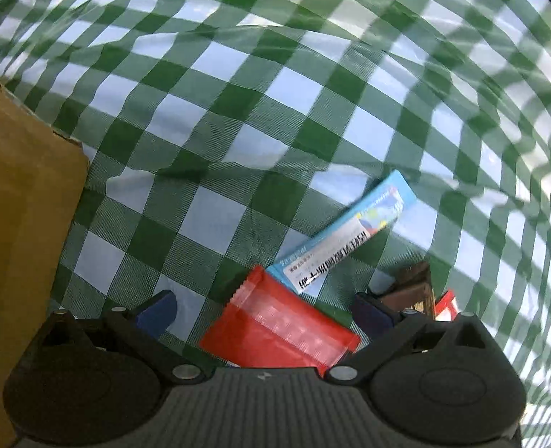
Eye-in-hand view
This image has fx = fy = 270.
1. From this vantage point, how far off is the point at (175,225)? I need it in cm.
The camera is separated from the point at (175,225) by 14.9 centimeters.
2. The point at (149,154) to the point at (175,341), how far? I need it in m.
Straight-line distance, the point at (149,154) to the point at (175,341): 0.117 meters.
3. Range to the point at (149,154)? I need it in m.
The point at (149,154) is at a depth of 0.153 meters.
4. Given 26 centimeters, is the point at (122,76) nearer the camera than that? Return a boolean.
True
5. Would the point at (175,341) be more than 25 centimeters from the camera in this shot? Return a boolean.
False
